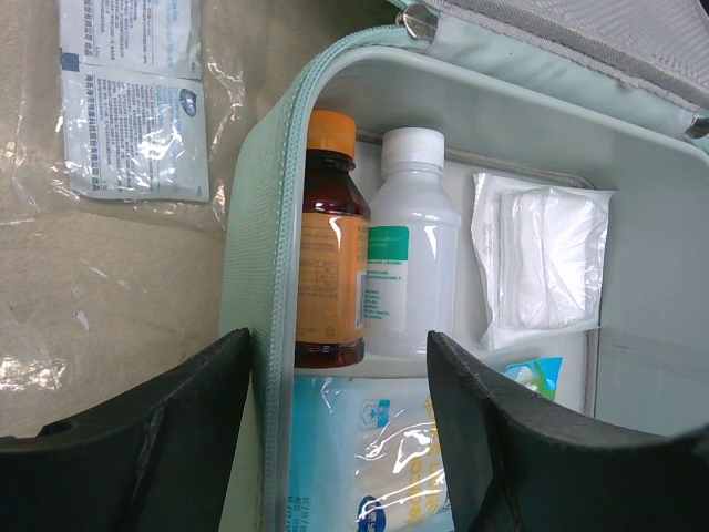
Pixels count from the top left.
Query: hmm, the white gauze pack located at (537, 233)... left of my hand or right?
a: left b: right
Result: b
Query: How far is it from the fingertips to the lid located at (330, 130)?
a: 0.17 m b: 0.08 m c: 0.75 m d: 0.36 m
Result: b
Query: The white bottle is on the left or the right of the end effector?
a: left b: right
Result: b
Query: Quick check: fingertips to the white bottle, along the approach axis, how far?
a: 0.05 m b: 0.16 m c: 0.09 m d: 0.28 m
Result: a
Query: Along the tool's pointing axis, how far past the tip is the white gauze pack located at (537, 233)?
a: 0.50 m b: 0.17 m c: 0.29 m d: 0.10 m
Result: d
